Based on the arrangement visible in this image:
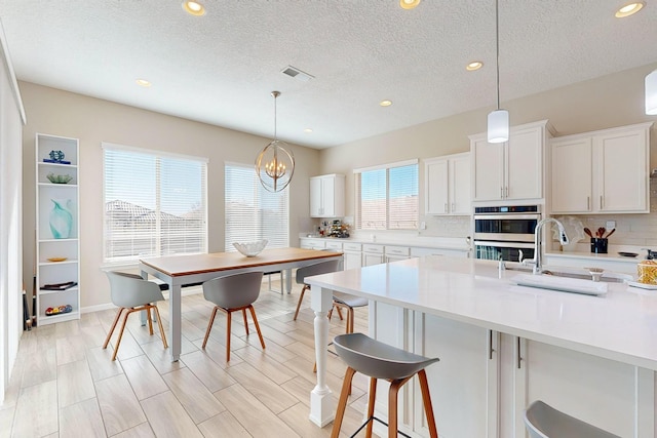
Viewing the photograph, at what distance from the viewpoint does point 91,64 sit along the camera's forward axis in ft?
9.95

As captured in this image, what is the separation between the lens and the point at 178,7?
7.27ft

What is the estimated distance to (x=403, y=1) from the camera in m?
2.12

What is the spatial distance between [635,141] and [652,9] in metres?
1.26

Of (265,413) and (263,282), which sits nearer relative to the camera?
(265,413)

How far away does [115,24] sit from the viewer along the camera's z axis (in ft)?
7.82

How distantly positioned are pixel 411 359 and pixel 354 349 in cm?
26

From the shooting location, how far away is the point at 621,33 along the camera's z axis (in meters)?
2.53

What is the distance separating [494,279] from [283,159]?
4993mm

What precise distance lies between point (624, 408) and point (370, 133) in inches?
202

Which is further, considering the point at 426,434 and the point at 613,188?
the point at 613,188

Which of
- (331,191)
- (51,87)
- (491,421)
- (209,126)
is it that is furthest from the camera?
(331,191)

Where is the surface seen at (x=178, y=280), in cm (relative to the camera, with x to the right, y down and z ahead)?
(-130, 53, 252)

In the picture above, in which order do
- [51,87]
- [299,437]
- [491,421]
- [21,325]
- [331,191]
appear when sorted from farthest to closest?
[331,191], [51,87], [21,325], [299,437], [491,421]

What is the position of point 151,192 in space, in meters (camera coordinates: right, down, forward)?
(-2.73, -0.41, 4.47)

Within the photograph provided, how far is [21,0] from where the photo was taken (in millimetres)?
2141

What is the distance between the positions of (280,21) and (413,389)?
2.78 m

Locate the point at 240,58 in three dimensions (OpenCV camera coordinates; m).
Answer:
(-0.88, -1.61, 2.93)

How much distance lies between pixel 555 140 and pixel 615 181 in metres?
0.73

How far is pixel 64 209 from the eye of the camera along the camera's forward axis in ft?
11.8

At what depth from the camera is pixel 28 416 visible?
6.02 ft

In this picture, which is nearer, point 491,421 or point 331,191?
point 491,421

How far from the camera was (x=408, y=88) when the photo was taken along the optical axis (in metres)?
3.59
